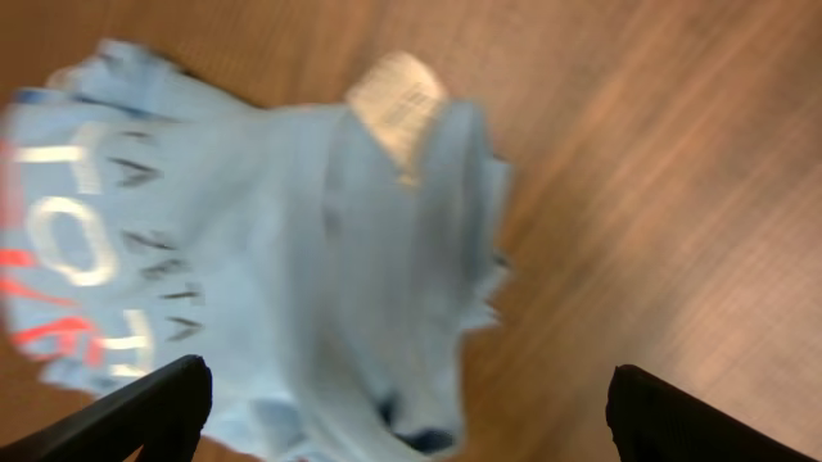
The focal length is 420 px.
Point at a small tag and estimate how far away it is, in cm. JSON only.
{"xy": [398, 98], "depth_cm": 18.7}
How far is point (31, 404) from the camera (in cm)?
27.2
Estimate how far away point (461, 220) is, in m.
0.187
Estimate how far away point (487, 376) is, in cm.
19.8
